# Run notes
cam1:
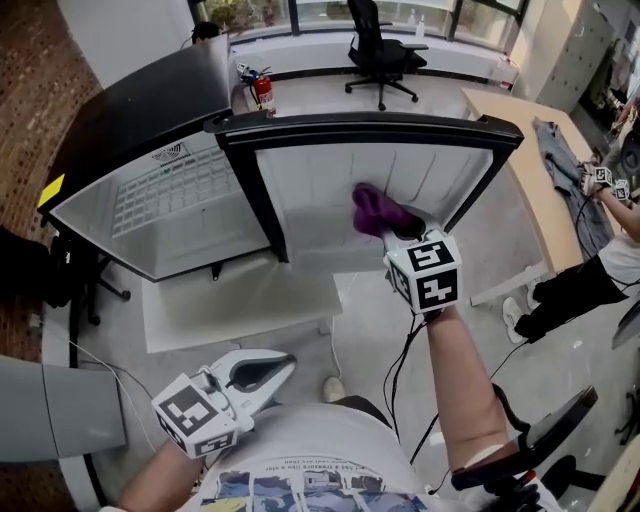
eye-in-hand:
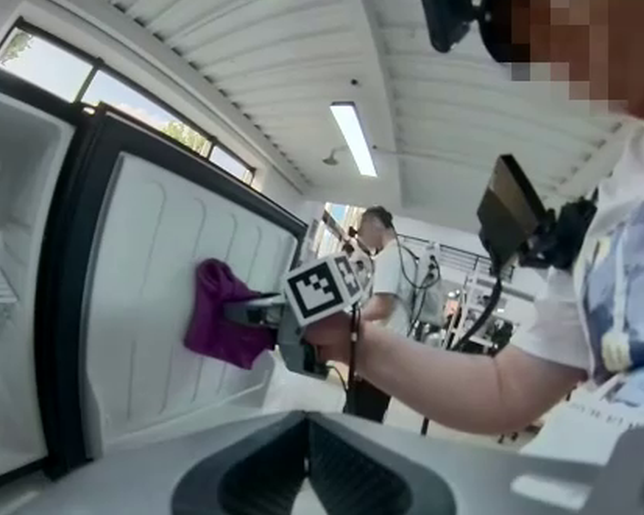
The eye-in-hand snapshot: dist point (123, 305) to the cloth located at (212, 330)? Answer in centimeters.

Looks like 13.4 centimeters.

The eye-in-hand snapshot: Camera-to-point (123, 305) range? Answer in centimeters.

The depth is 20.0 centimeters.

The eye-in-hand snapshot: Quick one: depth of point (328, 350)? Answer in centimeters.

Looks like 28.8 centimeters.

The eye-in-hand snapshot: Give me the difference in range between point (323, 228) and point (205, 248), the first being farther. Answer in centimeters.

409.5 centimeters farther.

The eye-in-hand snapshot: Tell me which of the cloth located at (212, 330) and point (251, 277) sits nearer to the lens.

The cloth located at (212, 330), it seems.

